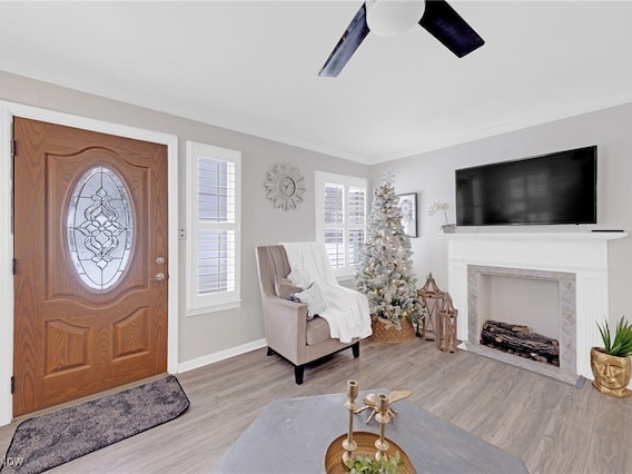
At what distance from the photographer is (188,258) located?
2880 mm

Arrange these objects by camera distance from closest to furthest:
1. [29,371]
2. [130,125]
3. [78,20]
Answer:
1. [78,20]
2. [29,371]
3. [130,125]

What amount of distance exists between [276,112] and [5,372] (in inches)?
118

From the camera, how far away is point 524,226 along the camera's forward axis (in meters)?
3.05

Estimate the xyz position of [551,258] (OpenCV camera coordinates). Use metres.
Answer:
(2.33, 0.21, 2.83)

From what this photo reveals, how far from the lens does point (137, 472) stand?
5.37ft

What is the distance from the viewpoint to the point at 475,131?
3.40 m

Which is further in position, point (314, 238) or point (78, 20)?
point (314, 238)

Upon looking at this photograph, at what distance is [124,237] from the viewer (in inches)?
100

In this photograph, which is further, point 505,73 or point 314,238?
point 314,238

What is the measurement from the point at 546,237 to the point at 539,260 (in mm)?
260

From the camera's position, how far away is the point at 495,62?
207 centimetres

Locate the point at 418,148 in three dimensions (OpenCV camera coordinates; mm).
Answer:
(1439, -1238, 4011)

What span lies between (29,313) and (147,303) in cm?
77

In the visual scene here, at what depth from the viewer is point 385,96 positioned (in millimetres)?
2572

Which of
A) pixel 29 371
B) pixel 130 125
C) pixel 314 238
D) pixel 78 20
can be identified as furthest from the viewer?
pixel 314 238

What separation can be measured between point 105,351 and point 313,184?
2.87 meters

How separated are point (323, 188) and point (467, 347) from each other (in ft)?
8.78

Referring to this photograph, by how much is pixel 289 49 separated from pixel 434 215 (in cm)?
281

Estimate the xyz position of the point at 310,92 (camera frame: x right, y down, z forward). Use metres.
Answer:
(-0.04, -1.26, 2.53)

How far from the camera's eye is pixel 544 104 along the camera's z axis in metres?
2.73

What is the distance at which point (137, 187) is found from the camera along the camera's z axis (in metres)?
2.61

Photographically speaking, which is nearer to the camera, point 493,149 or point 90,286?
point 90,286
